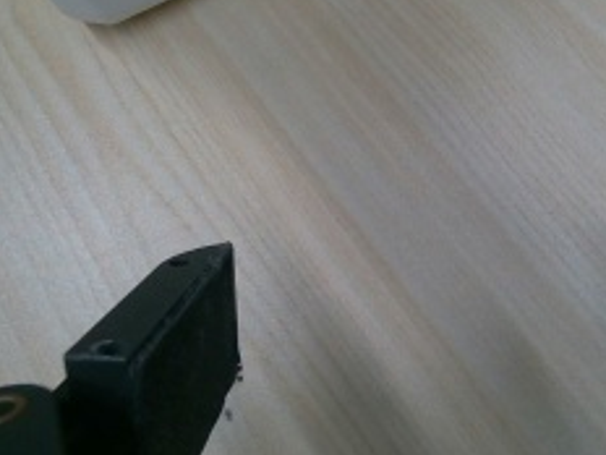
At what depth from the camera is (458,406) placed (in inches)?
4.85

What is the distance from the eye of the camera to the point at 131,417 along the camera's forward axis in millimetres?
66

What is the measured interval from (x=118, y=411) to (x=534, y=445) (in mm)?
92

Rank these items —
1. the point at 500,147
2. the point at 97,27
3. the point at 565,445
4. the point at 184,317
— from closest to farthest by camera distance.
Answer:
the point at 184,317, the point at 565,445, the point at 500,147, the point at 97,27

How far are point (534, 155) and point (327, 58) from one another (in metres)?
0.06

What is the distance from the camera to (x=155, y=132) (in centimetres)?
15.3

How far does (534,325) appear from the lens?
126 millimetres

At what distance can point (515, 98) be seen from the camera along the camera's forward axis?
144mm

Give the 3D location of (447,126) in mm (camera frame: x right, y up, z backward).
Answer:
(38, 26, -144)

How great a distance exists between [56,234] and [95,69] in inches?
1.82

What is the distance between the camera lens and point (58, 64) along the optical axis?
16.3 cm

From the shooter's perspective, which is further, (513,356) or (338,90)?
(338,90)

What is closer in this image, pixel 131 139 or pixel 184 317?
pixel 184 317

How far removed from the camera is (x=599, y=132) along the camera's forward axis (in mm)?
138

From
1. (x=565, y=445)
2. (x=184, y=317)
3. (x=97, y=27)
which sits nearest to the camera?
(x=184, y=317)

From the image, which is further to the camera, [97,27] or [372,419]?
[97,27]

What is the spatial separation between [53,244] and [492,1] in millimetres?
131

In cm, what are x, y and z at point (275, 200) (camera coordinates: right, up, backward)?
(-0.6, 0.7, -14.3)

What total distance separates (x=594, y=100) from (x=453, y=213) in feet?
0.16

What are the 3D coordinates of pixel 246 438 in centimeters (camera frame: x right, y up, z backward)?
(-1.2, -4.6, -12.7)

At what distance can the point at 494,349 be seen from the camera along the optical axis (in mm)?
126

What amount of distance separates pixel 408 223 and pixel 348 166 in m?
0.02

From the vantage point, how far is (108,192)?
15.0 cm
